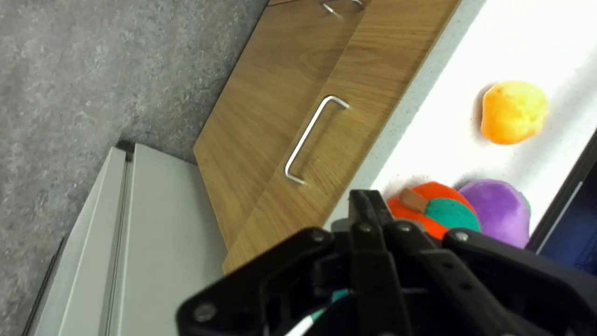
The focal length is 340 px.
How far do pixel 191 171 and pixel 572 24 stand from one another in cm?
95.4

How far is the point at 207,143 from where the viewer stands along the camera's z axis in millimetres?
893

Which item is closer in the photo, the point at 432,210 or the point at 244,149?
the point at 432,210

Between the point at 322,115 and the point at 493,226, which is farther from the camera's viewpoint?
the point at 322,115

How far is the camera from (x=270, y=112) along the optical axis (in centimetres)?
61.7

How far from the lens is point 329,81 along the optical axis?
444mm

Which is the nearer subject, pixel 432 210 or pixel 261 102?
pixel 432 210

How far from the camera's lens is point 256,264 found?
0.105m

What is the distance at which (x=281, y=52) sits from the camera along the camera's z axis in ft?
2.278

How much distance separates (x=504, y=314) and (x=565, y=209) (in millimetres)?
408

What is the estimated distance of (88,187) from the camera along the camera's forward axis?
3.364 feet

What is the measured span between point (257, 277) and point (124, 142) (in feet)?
3.456

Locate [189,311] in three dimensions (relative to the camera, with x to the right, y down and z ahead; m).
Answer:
(-0.028, 0.036, 0.087)

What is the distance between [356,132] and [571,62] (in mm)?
209

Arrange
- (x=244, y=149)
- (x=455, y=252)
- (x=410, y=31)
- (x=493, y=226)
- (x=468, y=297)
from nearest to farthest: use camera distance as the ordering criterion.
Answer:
1. (x=468, y=297)
2. (x=455, y=252)
3. (x=493, y=226)
4. (x=410, y=31)
5. (x=244, y=149)

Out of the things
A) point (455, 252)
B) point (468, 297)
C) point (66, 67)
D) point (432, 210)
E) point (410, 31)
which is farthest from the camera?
point (66, 67)

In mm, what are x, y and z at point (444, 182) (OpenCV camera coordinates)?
(134, 13, 318)

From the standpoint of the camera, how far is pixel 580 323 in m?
0.089

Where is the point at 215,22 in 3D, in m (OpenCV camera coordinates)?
(-0.247, -0.427, 1.000)

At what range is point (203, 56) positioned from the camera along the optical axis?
1022 mm

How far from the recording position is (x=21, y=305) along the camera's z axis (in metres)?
1.057

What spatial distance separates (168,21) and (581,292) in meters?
1.065

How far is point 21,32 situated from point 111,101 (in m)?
0.246
